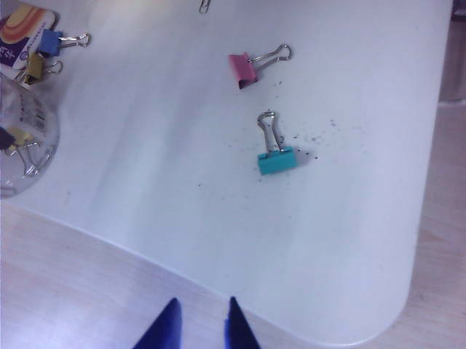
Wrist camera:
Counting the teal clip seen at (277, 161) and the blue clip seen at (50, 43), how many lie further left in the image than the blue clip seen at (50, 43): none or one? None
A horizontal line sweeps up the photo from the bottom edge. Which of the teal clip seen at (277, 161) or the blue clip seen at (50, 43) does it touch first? The teal clip
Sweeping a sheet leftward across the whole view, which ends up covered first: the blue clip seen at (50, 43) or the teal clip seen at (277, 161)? The teal clip
